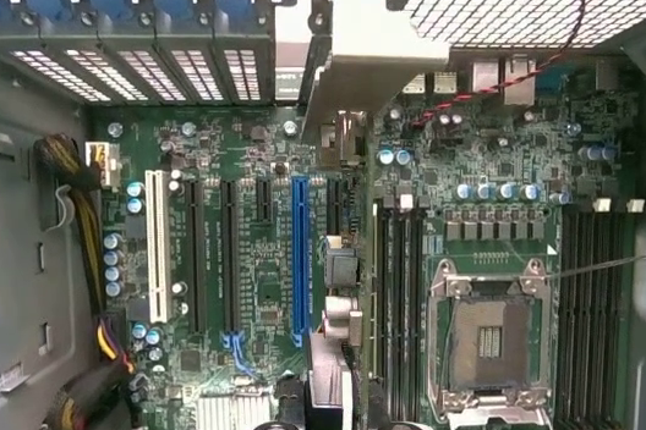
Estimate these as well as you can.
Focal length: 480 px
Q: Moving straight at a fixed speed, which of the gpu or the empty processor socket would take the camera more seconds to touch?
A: the empty processor socket
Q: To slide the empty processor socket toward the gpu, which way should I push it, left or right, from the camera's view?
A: left
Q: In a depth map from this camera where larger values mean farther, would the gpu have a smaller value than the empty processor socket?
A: yes
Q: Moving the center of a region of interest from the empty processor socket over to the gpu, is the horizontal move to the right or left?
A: left
